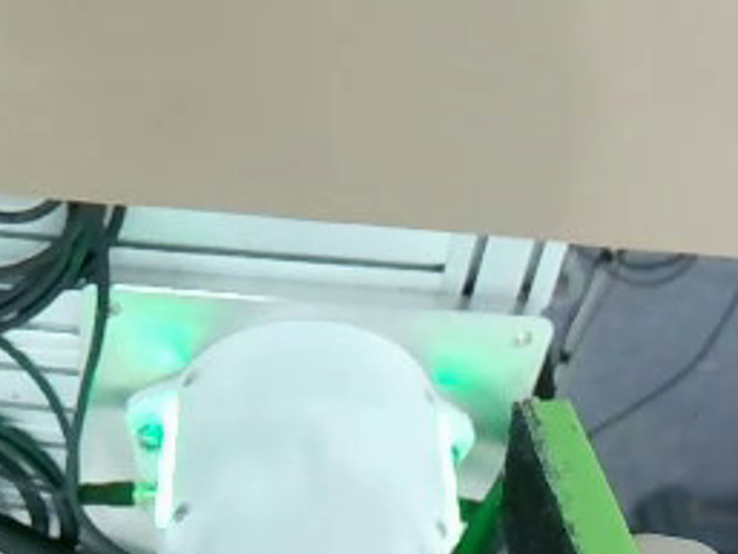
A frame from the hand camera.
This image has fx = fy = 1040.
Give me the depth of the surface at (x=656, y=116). About 0.310 meters
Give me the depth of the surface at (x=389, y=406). About 0.511 meters
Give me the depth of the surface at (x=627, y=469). About 1.811 meters
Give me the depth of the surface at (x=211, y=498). About 0.465 meters
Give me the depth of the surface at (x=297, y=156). About 0.307 meters
